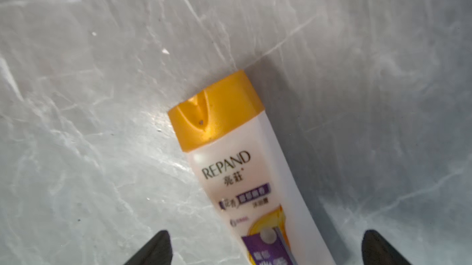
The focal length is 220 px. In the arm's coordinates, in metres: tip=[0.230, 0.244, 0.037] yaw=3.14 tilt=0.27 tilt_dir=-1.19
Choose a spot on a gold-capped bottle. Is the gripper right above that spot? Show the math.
Gold-capped bottle: pixel (258, 197)
Going straight down, the gripper lands at: (268, 242)
Offset right in the picture ≈ -0.005 m
Offset up in the picture ≈ 0.019 m
Picture right, in the arm's axes = (cos(yaw), sin(yaw)) = (cos(3.14), sin(3.14)) = (-1.000, 0.002)
Picture up, in the arm's axes = (-sin(yaw), cos(yaw)) = (-0.002, -1.000)
Move = offset right × picture right + offset up × picture up = -0.005 × (-1.000, 0.002) + 0.019 × (-0.002, -1.000) = (0.005, -0.019) m
Goal = tip + move = (0.230, 0.244) + (0.005, -0.019) = (0.235, 0.225) m
Length of the move = √(0.005² + (-0.019)²) = 0.01965 m
Lined up (within 0.02 m)? 0.01965 < 0.02, so yes
